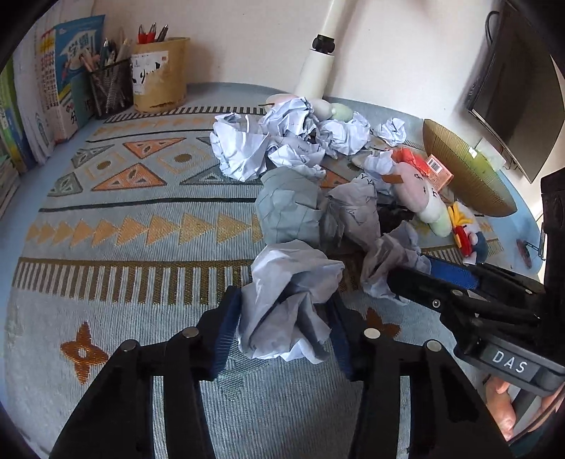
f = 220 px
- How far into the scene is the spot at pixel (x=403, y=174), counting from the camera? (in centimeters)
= 17.3
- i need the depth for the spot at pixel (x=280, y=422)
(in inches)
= 3.5
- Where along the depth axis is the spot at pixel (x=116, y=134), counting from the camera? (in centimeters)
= 21.2
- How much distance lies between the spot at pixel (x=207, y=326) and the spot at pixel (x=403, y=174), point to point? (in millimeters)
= 197
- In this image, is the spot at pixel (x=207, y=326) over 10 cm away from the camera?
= No.
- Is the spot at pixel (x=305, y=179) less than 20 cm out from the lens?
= Yes.
